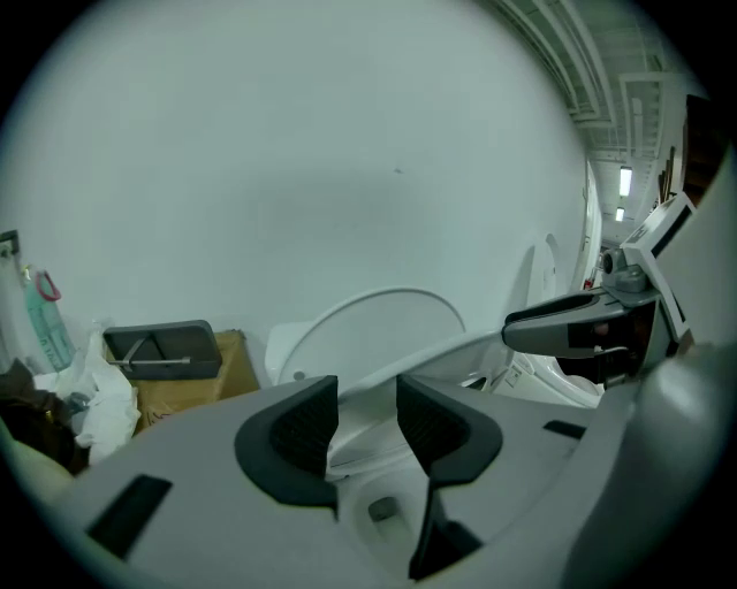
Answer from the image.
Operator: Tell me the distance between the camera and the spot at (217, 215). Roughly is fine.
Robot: The picture puts the spot at (217, 215) at a depth of 0.28 m.
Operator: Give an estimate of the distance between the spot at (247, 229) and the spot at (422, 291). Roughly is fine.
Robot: distance from the spot at (247, 229) to the spot at (422, 291) is roughly 0.36 m
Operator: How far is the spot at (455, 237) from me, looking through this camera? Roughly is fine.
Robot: From where the picture was taken, the spot at (455, 237) is about 0.50 m away.
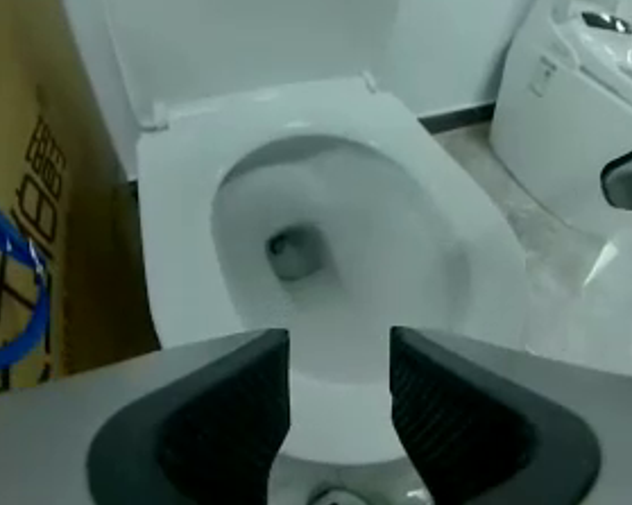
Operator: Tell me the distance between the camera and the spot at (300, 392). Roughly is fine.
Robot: The picture puts the spot at (300, 392) at a depth of 0.25 m.
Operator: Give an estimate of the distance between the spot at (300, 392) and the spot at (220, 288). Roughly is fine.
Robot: distance from the spot at (300, 392) to the spot at (220, 288) is roughly 0.11 m
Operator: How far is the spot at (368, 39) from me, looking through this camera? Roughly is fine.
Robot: From where the picture was taken, the spot at (368, 39) is about 0.40 m away.
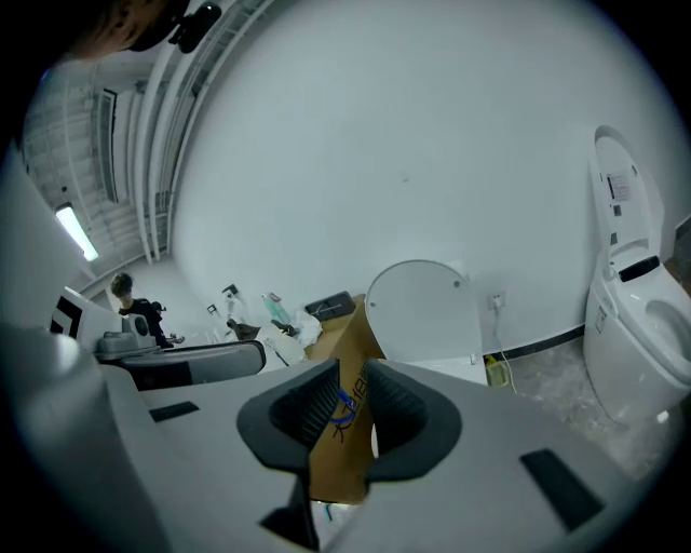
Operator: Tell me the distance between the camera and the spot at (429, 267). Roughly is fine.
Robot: The picture puts the spot at (429, 267) at a depth of 0.44 m.
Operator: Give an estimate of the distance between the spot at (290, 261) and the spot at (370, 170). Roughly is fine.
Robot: distance from the spot at (290, 261) to the spot at (370, 170) is roughly 0.68 m
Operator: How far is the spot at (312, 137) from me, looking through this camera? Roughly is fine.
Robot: From where the picture was taken, the spot at (312, 137) is about 0.60 m away.
